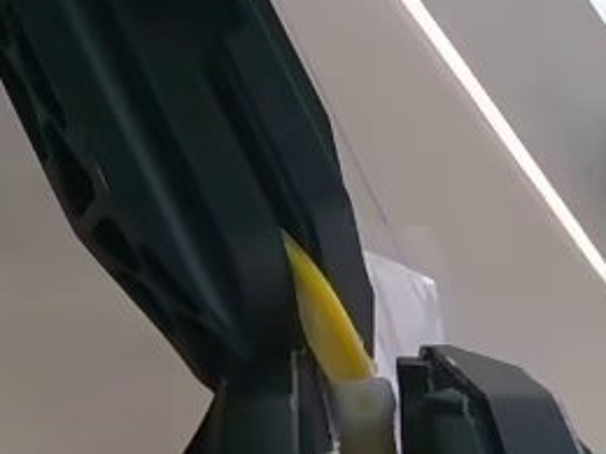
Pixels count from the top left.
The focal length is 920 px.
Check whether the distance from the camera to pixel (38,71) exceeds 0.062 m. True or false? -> true
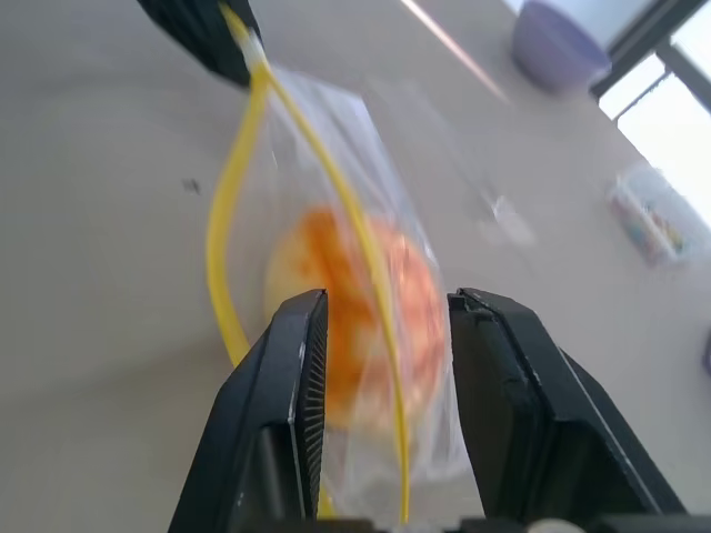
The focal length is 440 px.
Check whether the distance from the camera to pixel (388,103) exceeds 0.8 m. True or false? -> false
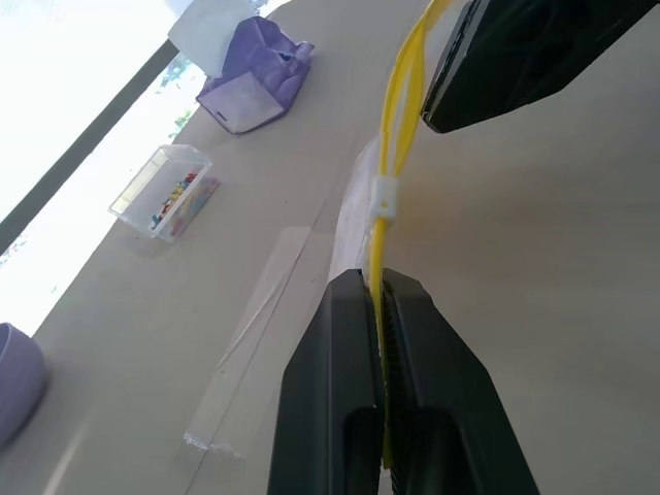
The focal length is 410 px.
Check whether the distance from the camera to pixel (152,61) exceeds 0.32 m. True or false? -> true
